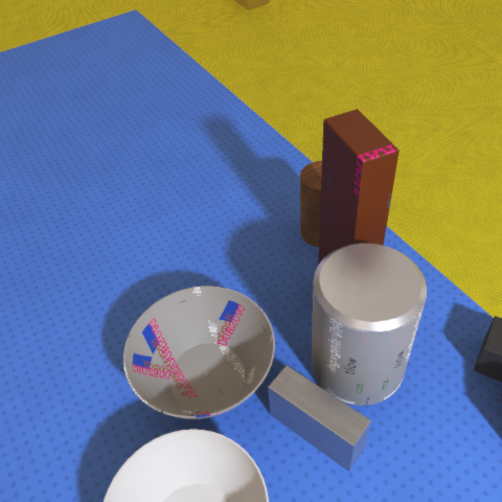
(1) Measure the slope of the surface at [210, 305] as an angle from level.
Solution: 62 deg.
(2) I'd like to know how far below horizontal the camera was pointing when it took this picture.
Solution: 48 deg.
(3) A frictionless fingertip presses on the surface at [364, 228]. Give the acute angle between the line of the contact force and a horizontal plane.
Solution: 0 deg.
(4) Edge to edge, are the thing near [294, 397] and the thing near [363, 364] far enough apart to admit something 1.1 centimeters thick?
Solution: Yes.
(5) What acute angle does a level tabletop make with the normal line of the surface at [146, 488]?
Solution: 34 deg.
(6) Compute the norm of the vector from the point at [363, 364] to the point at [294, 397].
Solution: 5.3 centimeters.
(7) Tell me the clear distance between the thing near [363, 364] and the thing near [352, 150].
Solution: 1.1 centimeters.
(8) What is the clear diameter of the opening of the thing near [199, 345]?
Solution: 11.0 centimeters.
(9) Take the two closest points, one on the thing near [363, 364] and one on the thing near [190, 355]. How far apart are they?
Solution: 2.8 centimeters.
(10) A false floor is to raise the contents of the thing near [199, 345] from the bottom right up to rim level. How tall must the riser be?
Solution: 4.5 centimeters.
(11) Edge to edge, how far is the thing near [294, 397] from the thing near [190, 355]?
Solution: 0.5 centimeters.
